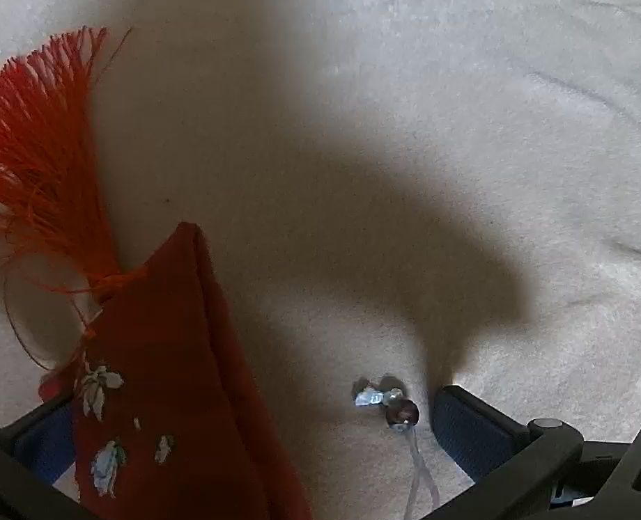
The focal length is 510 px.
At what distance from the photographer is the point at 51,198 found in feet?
0.51

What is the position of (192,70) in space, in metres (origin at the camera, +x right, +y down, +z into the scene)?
(-0.047, -0.071, 0.177)

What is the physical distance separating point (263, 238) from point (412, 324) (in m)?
0.05

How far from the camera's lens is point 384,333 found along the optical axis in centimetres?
15.3

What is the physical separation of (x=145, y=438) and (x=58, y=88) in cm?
14.8

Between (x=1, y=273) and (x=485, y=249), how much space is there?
167 mm

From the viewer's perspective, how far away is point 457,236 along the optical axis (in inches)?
6.34

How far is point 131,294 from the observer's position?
114mm

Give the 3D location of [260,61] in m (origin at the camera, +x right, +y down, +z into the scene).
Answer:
(-0.021, -0.074, 0.178)

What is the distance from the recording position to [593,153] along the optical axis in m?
0.17

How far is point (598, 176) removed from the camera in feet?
0.55

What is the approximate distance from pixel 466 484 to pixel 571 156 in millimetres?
119

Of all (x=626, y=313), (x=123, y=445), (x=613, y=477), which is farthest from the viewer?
(x=626, y=313)

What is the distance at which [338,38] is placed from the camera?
0.18m

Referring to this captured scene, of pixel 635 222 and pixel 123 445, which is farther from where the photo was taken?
pixel 635 222

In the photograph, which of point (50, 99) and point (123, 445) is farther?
point (50, 99)

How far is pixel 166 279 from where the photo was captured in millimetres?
114

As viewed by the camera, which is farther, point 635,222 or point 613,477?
point 635,222

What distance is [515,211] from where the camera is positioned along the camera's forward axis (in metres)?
0.16

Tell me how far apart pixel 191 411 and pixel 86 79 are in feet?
0.48

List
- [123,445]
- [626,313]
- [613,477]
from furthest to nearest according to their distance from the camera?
[626,313]
[123,445]
[613,477]

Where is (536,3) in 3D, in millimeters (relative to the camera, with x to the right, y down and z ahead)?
(98, -111, 189)

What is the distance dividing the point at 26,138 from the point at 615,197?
8.57 inches
